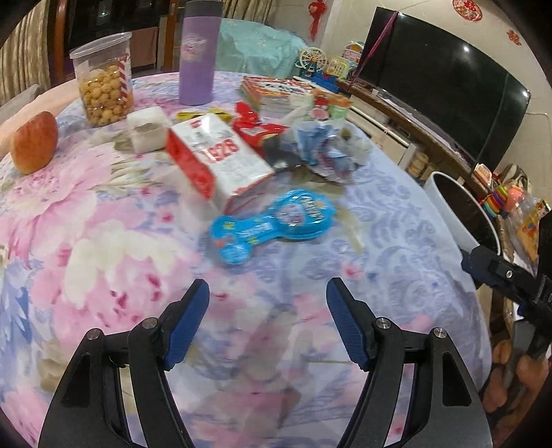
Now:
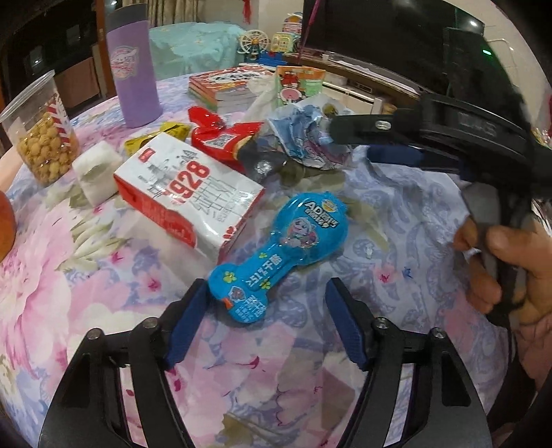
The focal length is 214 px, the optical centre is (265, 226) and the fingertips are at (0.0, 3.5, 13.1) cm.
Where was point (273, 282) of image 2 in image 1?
[259, 241]
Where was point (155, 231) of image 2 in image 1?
[182, 181]
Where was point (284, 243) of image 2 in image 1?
[276, 217]
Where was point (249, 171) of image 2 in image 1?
[269, 160]
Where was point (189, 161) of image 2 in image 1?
[226, 138]
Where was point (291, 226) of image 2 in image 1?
[286, 207]
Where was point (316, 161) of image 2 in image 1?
[324, 171]
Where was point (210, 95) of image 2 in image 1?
[257, 98]
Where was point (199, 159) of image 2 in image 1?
[234, 139]
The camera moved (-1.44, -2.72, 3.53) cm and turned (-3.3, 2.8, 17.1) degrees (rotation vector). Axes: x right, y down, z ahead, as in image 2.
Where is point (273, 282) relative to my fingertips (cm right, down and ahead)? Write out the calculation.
Match in image 1: (259, 241)
Lens distortion: small
With the camera's turn undone = (259, 241) rotated by (3.3, -2.8, -17.1) degrees = (252, 231)
Disparity in y = 231 - 282 = -51 px
Pixels from centre = 231 - 226 = 5 px
Depth = (focal length * move down - pixels from centre * move ahead) / disparity = (214 * (-2.72) - 5 * 3.53) / (-51) = (-582.08 - 17.65) / (-51) = -599.73 / (-51) = 11.8 cm
Right of the camera = (x - centre x) * depth / focal length = (273 - 265) * 11.8 / 214 = 0.4 cm
Down from the camera = (y - centre y) * depth / focal length = (282 - 226) * 11.8 / 214 = 3.1 cm
From the fingertips = (right, down, depth) - fingertips = (0.4, 3.1, 11.8) - (0.0, 3.5, 13.1) = (0.4, -0.4, -1.3) cm
Is that point where the fingertips would close? yes
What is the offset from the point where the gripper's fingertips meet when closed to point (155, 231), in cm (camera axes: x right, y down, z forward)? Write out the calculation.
Match in image 1: (182, 181)
Lens distortion: small
With the camera's turn undone = (182, 181) rotated by (3.3, -2.8, -17.1) degrees = (157, 196)
Disparity in y = 196 - 231 = -35 px
Pixels from centre = 196 - 226 = -30 px
Depth = (focal length * move down - pixels from centre * move ahead) / disparity = (214 * (-2.72) - (-30) * 3.53) / (-35) = (-582.08 - (-105.9)) / (-35) = -476.18 / (-35) = 13.6 cm
Right of the camera ~ -7.8 cm
Down from the camera ~ 0.3 cm
From the fingertips = (right, down, depth) - fingertips = (-7.8, 0.3, 13.6) - (0.0, 3.5, 13.1) = (-7.8, -3.2, 0.5) cm
Is that point where the fingertips would close? no
